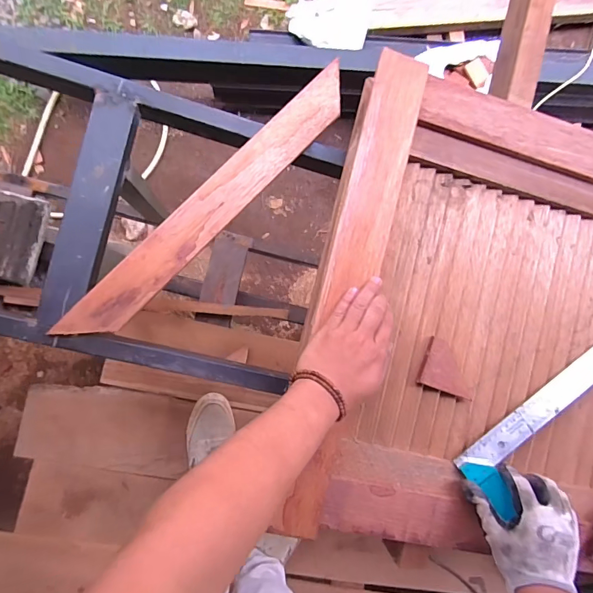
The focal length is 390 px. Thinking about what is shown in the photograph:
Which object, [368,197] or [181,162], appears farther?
[181,162]

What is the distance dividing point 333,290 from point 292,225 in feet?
4.238

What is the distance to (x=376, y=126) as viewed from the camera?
0.476 metres

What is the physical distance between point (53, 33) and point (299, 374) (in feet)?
5.347

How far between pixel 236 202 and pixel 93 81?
25.9 centimetres

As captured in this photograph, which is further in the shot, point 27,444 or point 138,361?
point 27,444

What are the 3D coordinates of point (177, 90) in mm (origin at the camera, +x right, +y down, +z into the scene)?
(-490, -847, 1620)

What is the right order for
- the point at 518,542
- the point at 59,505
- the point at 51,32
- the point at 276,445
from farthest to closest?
the point at 51,32, the point at 59,505, the point at 518,542, the point at 276,445

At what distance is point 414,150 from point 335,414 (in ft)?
1.149

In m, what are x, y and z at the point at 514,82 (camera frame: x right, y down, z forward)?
(0.321, -0.316, 0.575)

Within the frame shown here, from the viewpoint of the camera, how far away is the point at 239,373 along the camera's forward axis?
0.597 m

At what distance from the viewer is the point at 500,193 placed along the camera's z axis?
1.755 ft

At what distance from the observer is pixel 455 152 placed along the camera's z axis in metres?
0.518

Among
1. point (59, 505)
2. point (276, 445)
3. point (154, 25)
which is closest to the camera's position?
point (276, 445)

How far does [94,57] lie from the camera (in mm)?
1439

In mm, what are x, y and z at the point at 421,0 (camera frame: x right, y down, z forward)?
(464, -1099, 1452)

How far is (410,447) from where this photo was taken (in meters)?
0.518

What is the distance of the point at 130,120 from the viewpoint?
1.866ft

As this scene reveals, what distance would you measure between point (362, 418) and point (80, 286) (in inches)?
17.18

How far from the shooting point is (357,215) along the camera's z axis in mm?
478

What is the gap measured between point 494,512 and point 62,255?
26.16 inches

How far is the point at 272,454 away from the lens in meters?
0.326

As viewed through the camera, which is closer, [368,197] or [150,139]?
[368,197]
